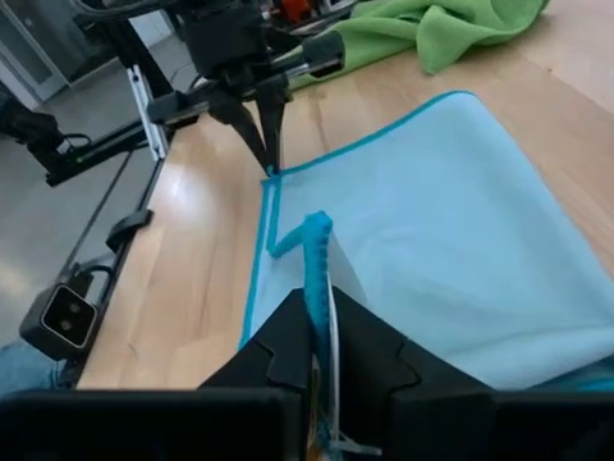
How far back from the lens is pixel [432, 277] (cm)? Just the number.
24.0
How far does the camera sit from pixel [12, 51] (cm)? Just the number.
473.5
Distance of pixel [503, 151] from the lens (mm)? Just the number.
286
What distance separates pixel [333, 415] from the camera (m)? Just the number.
0.082
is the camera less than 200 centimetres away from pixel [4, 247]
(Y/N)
N.
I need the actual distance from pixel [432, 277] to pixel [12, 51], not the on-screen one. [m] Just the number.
6.211
